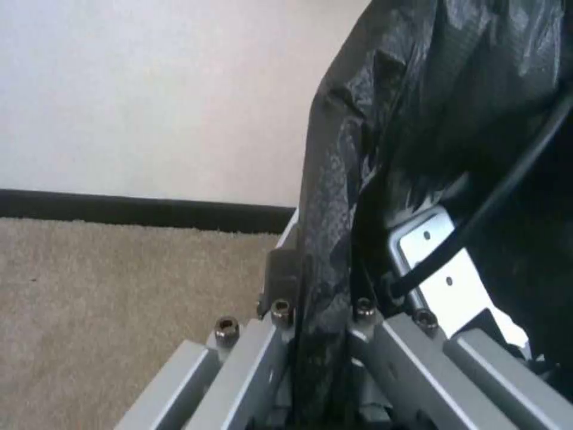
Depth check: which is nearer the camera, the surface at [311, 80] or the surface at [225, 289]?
The surface at [311, 80]
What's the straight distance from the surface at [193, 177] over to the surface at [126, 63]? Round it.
17 centimetres
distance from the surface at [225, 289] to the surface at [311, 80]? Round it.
30 centimetres
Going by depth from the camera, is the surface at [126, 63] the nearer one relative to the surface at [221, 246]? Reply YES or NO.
YES
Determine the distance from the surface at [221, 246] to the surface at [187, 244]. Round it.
7 centimetres
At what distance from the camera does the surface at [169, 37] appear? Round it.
38 centimetres
